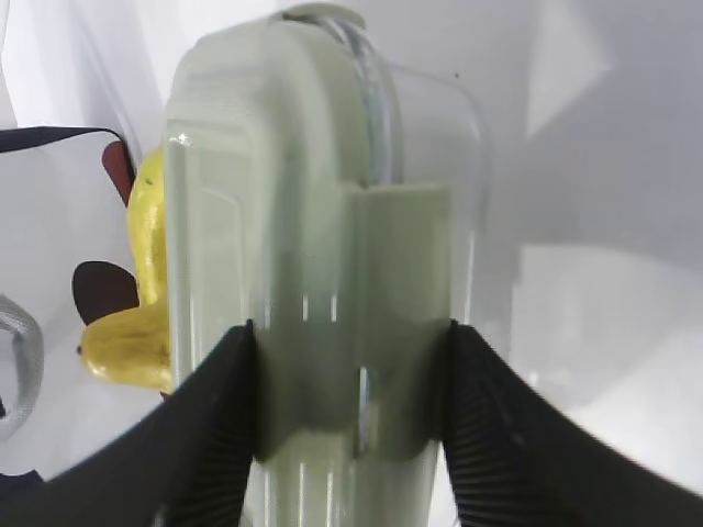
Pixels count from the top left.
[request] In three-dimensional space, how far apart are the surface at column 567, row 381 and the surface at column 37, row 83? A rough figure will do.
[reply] Around 64 centimeters.
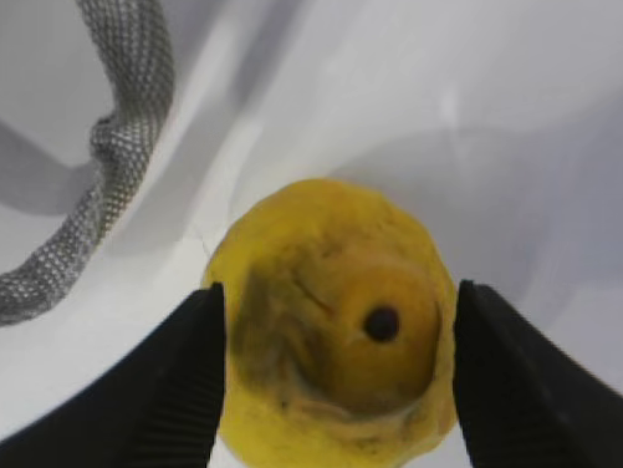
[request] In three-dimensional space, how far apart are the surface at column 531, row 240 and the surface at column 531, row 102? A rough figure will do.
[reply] Around 4 centimeters.
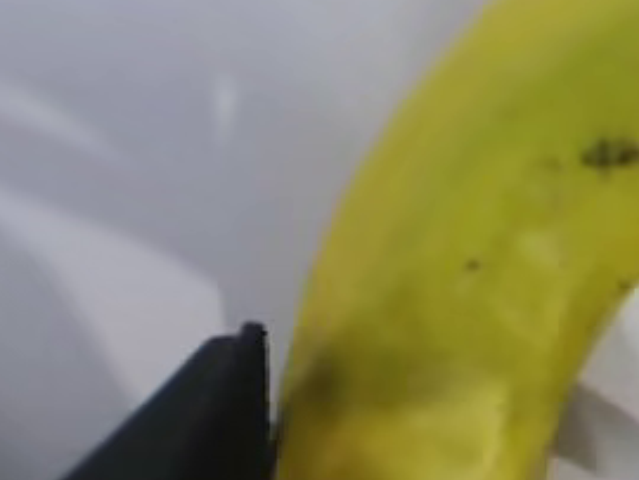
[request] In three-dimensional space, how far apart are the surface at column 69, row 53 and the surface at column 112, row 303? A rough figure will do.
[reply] Around 4 centimeters.
